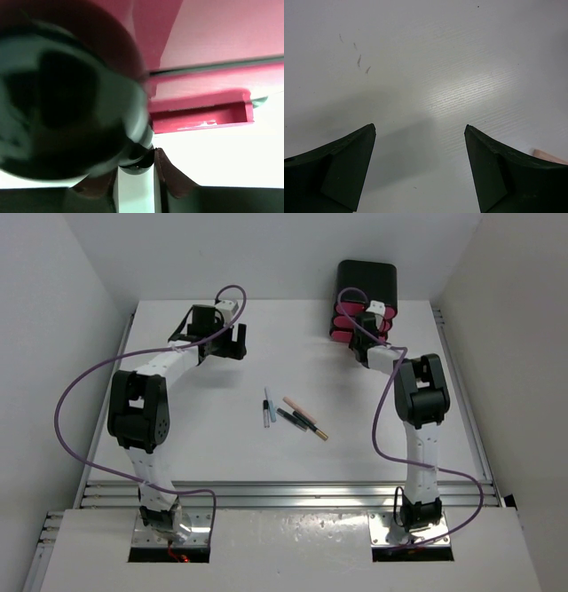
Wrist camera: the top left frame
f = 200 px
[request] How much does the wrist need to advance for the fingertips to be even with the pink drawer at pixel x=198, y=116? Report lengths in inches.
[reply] 0.9 in
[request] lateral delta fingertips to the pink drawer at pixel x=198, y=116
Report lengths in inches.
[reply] right 1.9 in
